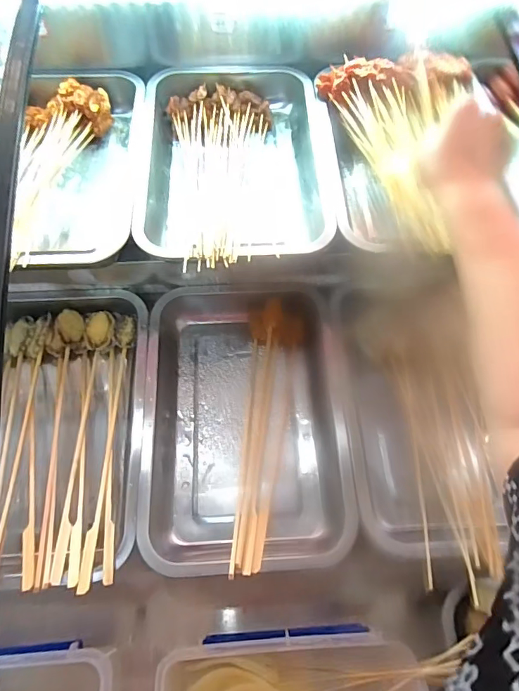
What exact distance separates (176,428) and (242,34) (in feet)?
1.79

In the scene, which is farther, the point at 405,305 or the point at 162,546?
the point at 405,305

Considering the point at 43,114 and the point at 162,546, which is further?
the point at 43,114

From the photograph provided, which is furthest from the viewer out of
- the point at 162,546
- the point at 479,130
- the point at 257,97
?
the point at 257,97

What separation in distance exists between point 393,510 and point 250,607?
0.25 m

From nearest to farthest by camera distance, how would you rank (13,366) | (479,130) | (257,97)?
(479,130)
(13,366)
(257,97)

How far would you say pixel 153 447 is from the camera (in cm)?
46.9

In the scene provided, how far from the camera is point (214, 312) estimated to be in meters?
0.57

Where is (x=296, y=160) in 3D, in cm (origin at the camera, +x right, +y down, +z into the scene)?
(4.7, -23.5, 55.2)

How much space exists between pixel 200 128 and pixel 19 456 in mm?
433

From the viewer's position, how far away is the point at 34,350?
52.0 cm

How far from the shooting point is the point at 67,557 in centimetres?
42.4

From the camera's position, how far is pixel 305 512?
1.598 feet

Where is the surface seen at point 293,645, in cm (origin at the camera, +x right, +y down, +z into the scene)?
(3.4, 29.7, 45.1)

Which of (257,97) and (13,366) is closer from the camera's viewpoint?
(13,366)

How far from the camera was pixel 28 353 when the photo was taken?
1.702 feet

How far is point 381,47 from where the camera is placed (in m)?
0.59

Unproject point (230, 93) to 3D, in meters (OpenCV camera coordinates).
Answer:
(-0.037, -0.321, 0.553)

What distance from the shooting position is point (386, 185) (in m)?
0.53

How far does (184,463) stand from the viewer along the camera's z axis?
50.5 centimetres

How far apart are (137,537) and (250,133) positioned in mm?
485

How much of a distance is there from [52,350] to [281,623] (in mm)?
459

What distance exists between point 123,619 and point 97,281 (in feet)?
1.31
